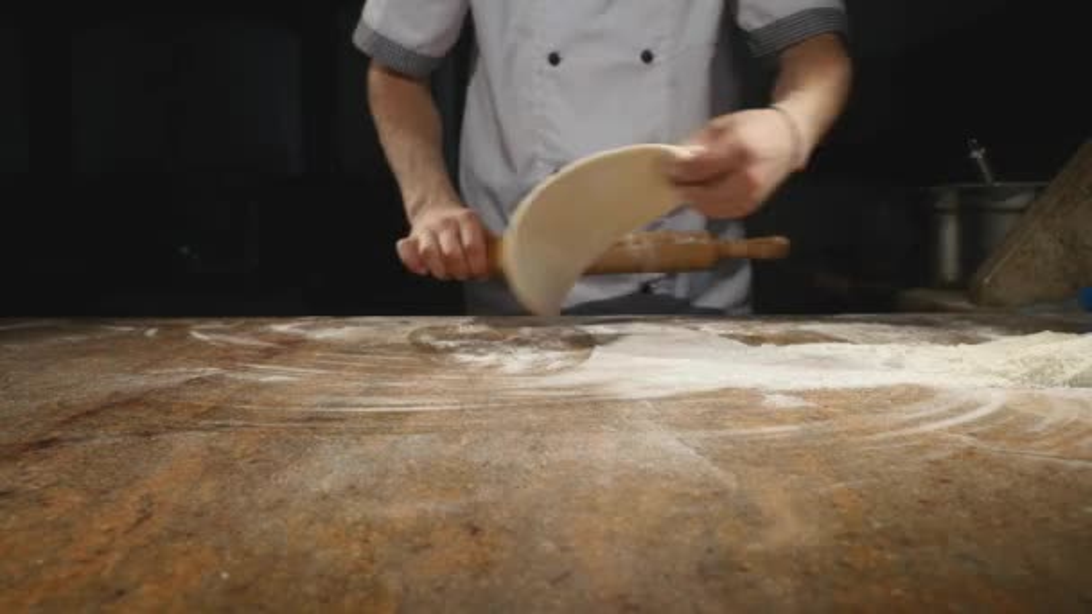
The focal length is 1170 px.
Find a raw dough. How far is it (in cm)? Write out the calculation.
Position in the image: (582, 219)
Opposite edges: (509, 284), (672, 146)
Apparent size = sqrt((672 - 509)^2 + (284 - 146)^2) = 214 px
Actual size: about 21.9 cm
Depth = focal length * actual size / apparent size = 1170 * 21.9 / 214 = 119.7 cm
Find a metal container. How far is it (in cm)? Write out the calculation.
Position in the image: (972, 225)
Opposite edges: (931, 275), (1013, 184)
Apparent size = sqrt((1013 - 931)^2 + (275 - 184)^2) = 122 px
Actual size: about 19.4 cm
Depth = focal length * actual size / apparent size = 1170 * 19.4 / 122 = 186.0 cm
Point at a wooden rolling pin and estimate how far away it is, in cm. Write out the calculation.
Position in the image: (669, 254)
Opposite edges: (489, 261), (787, 246)
Apparent size = sqrt((787 - 489)^2 + (261 - 246)^2) = 298 px
Actual size: about 34.5 cm
Depth = focal length * actual size / apparent size = 1170 * 34.5 / 298 = 135.5 cm
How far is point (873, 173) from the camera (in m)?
2.454
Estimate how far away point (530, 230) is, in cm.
118.5
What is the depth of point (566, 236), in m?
1.212
